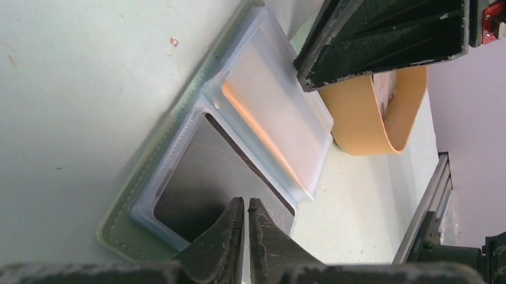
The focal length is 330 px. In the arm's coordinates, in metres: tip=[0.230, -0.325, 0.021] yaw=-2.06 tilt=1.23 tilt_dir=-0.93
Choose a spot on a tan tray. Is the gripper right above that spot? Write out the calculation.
Tan tray: pixel (367, 134)
Going straight down, the gripper lands at: (219, 205)
Offset right in the picture ≈ 0.115 m
Offset up in the picture ≈ 0.052 m
Picture right, in the arm's axes = (cos(yaw), sin(yaw)) = (cos(-2.06), sin(-2.06)) = (-0.470, -0.883)
Picture up, in the arm's axes = (-sin(yaw), cos(yaw)) = (0.883, -0.470)
Move = offset right × picture right + offset up × picture up = 0.115 × (-0.470, -0.883) + 0.052 × (0.883, -0.470) = (-0.008, -0.126) m
Target = tip + move = (0.230, -0.325) + (-0.008, -0.126) = (0.222, -0.451) m
Distance to move = √((-0.008)² + (-0.126)²) = 0.126 m
Lined up (within 0.02 m)? 0.126 ≥ 0.02, so no
